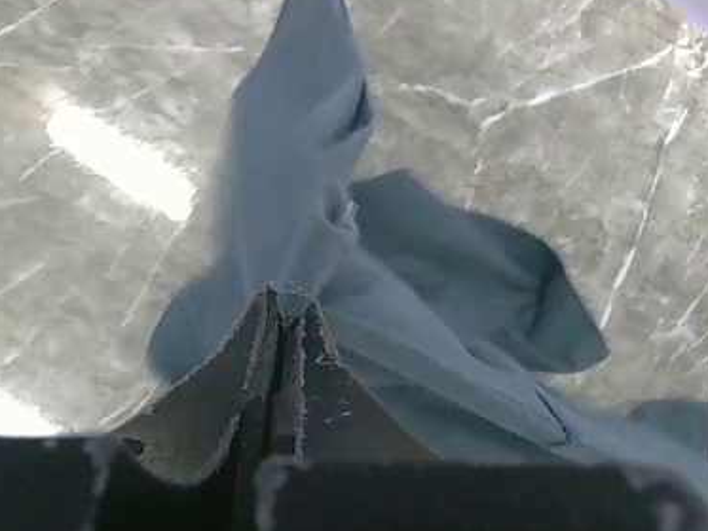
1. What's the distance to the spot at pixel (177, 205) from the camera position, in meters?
0.455 m, roughly.
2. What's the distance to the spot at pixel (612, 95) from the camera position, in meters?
0.528 m, roughly.
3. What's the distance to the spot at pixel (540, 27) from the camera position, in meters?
0.513 m, roughly.
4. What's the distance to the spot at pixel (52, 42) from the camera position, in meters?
0.432 m, roughly.
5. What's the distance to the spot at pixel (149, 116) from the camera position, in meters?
0.448 m, roughly.
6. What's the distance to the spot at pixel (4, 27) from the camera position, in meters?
0.426 m, roughly.
